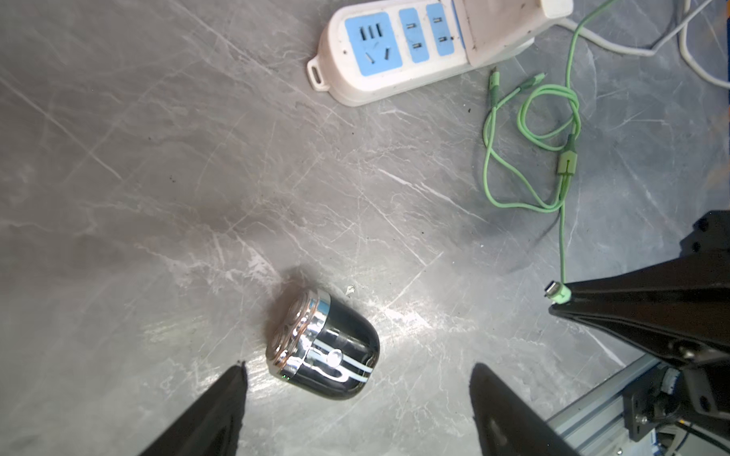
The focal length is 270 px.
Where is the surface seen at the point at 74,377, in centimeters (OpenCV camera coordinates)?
(-16.1, 7.8, 14.5)

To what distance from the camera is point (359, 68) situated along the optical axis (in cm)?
17.4

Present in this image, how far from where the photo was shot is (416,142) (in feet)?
0.740

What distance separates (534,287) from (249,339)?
0.916 ft

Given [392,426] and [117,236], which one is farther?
[392,426]

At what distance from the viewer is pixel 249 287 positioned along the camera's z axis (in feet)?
0.588

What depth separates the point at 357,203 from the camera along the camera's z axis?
0.207 meters

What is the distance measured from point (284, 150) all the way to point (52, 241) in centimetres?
13.2

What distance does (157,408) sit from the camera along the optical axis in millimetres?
161

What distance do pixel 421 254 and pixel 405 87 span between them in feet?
0.410

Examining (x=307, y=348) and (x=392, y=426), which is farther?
(x=392, y=426)

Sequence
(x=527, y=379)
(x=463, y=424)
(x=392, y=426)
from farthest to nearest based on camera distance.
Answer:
(x=527, y=379), (x=463, y=424), (x=392, y=426)

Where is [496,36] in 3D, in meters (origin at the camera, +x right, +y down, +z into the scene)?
(0.089, -0.121, 0.183)

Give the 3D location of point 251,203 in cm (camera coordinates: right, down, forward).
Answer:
(-7.6, -1.5, 17.7)

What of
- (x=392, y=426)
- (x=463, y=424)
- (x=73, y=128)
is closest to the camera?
(x=73, y=128)

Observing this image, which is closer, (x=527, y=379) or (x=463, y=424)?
(x=463, y=424)

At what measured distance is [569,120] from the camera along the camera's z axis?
0.299 meters

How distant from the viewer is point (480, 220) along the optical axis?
0.841ft

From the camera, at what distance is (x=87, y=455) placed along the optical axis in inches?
5.86

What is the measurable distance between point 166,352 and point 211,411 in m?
0.126

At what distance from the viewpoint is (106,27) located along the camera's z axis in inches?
5.71

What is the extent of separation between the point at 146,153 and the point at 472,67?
0.790 ft

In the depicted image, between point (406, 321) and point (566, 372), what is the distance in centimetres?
23.1
